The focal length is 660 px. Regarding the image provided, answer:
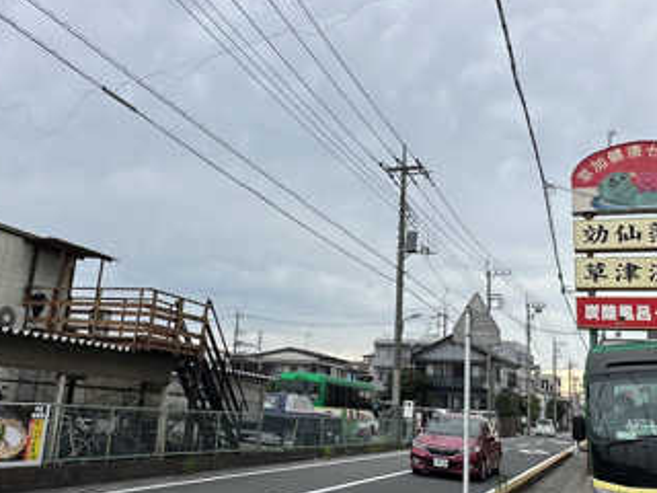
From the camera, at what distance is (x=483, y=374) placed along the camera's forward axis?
232 feet

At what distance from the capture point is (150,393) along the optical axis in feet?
58.0

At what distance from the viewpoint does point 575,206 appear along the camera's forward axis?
1647cm

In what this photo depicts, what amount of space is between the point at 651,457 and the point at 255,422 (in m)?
14.5

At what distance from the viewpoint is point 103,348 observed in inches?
601

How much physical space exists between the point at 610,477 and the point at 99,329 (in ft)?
39.8

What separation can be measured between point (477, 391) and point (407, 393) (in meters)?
12.3

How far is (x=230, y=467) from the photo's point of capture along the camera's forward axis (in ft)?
57.7

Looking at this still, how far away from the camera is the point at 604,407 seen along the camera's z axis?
9266 mm

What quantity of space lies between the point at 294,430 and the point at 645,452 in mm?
15365

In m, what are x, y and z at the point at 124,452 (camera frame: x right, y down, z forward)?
(-4.31, 4.29, 13.76)

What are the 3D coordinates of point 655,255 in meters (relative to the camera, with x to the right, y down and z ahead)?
(7.34, 0.19, 15.44)

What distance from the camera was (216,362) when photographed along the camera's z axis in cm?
1800

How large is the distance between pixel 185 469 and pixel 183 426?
99 centimetres

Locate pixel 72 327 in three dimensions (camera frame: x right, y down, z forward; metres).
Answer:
(-6.93, 2.16, 17.56)

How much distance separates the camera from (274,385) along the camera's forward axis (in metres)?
39.8

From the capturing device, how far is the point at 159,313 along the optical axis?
16151mm
